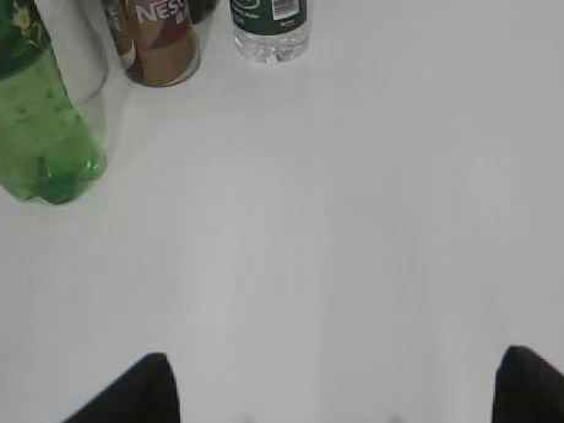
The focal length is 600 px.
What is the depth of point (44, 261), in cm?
33.6
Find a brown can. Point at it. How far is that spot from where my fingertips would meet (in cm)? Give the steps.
Where the fingertips would meet: at (340, 398), depth ≈ 12.1 cm
Brown can: at (161, 37), depth ≈ 39.2 cm
Ahead = object depth - fingertip depth = 39.2 - 12.1 = 27.1 cm
Right of the fingertips ≈ -11.8 cm
Down from the fingertips ≈ -17.7 cm
Total distance = √(ahead² + right² + down²) = √(27.1² + (-11.8)² + (-17.7)²) = 34.5 cm
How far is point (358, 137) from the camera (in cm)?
39.5
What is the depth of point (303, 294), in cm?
32.7
